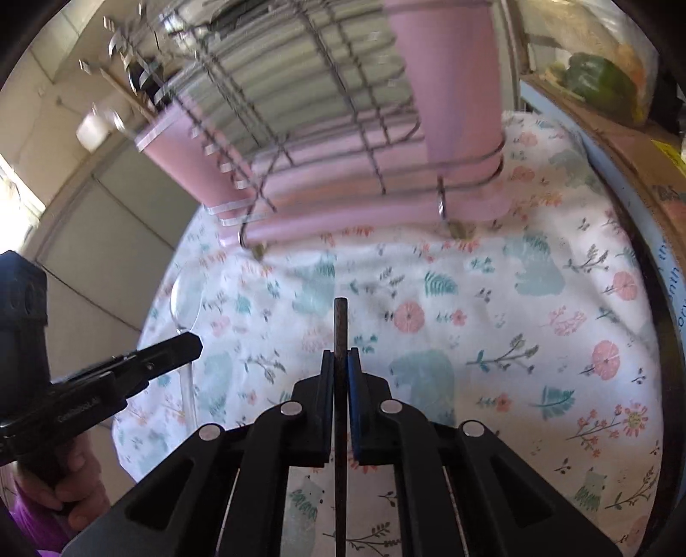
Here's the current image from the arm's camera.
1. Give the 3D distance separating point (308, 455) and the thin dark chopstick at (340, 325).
7.0 centimeters
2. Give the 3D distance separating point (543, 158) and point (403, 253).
16.6 centimeters
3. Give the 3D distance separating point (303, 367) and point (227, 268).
15.2 centimeters
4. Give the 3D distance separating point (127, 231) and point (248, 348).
87.1 centimeters
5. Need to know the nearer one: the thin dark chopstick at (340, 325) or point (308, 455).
point (308, 455)
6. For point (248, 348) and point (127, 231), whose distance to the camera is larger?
point (127, 231)
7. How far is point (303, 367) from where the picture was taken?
17.0 centimeters
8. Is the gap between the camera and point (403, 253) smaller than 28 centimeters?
yep
